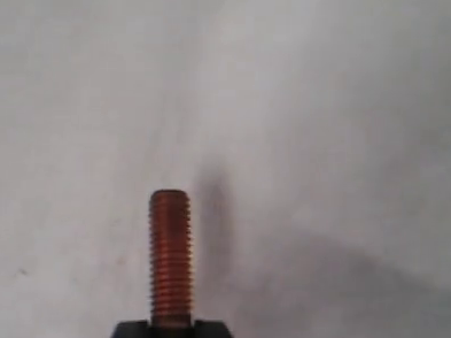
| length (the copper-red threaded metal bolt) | 29 millimetres |
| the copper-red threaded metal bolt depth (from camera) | 117 millimetres |
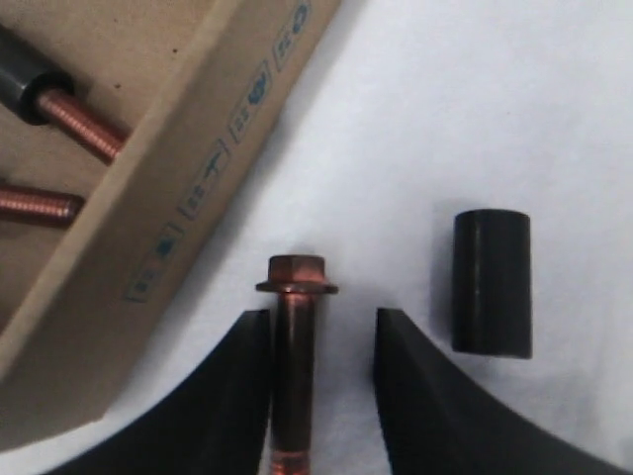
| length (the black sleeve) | 34 millimetres |
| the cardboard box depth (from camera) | 108 millimetres |
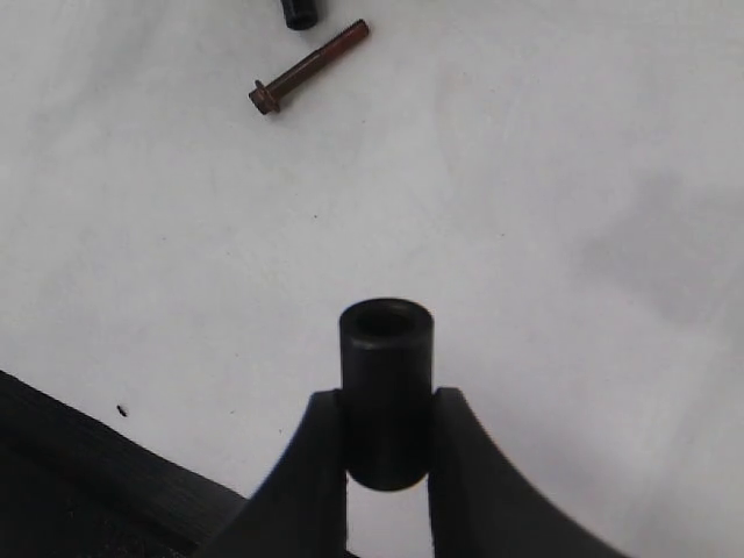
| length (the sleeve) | 36 millimetres |
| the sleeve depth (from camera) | 99 millimetres |
